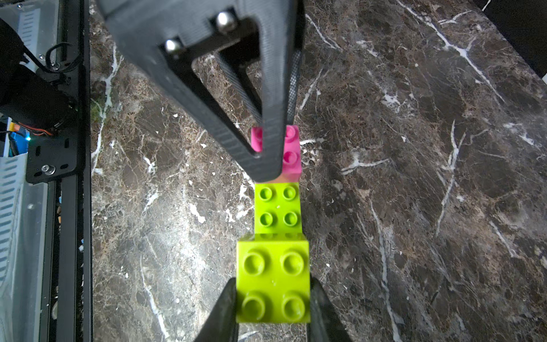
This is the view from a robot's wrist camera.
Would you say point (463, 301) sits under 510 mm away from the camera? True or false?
true

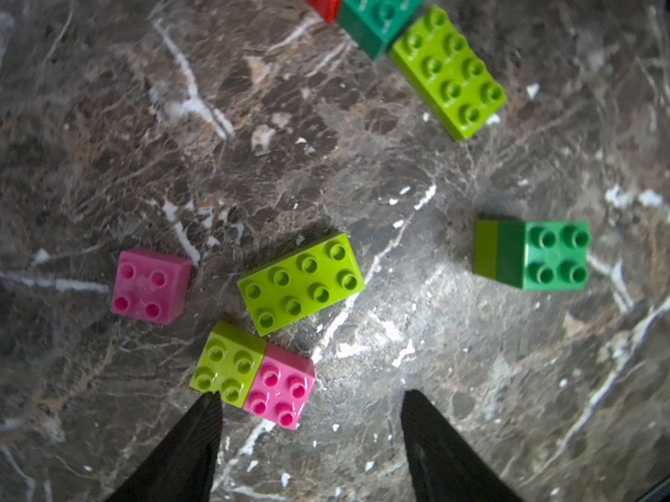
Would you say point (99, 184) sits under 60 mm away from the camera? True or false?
false

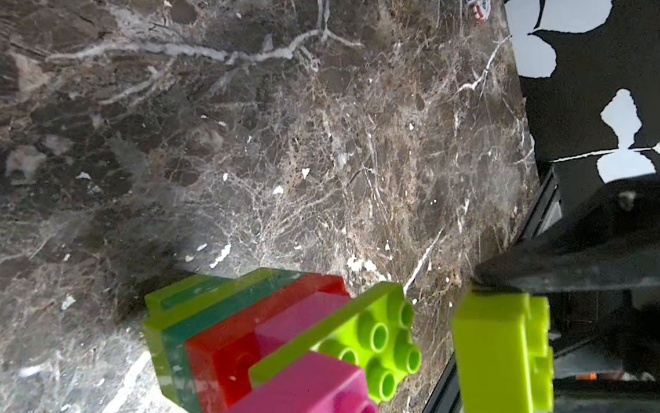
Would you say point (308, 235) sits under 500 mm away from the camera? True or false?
true

